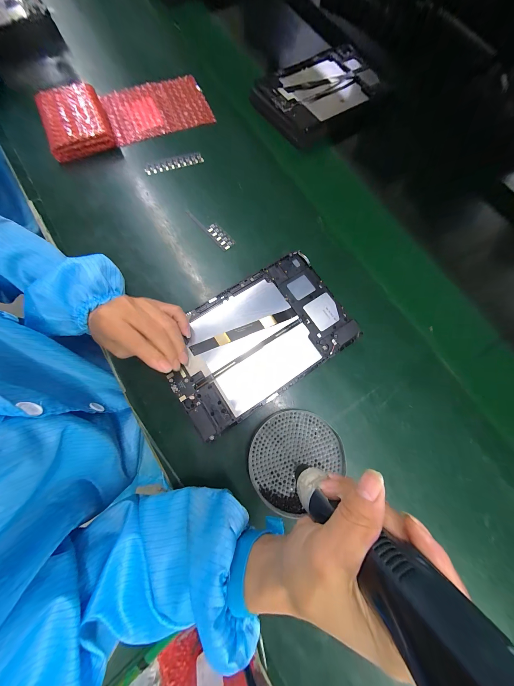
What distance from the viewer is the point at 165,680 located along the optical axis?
0.373 metres

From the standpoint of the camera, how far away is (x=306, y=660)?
232 mm

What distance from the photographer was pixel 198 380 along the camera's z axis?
0.865ft

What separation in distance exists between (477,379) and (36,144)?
79.9cm

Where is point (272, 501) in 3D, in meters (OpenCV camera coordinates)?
(0.018, 0.184, 0.252)

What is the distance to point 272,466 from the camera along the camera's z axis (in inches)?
10.39

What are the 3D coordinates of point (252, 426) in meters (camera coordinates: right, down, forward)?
(-0.006, 0.105, 0.273)

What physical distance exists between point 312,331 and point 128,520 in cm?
30.6

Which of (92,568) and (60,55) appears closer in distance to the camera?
(92,568)

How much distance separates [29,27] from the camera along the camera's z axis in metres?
0.396

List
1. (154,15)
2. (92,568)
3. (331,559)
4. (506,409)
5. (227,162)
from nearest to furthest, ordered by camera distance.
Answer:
(331,559) → (92,568) → (506,409) → (227,162) → (154,15)

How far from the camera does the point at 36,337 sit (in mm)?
235

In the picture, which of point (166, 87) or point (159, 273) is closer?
point (159, 273)

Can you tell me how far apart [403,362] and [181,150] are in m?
0.502

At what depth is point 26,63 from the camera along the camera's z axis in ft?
1.307

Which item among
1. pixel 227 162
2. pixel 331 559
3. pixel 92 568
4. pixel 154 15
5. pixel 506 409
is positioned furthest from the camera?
pixel 154 15

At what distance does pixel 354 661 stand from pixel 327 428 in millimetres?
242

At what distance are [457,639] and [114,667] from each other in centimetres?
53.5

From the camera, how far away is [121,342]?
212mm

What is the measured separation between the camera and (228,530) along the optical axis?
18.4cm

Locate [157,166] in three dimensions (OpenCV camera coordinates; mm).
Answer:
(-167, -297, 365)

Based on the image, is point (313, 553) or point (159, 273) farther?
point (159, 273)

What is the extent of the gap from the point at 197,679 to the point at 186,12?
4.494 ft
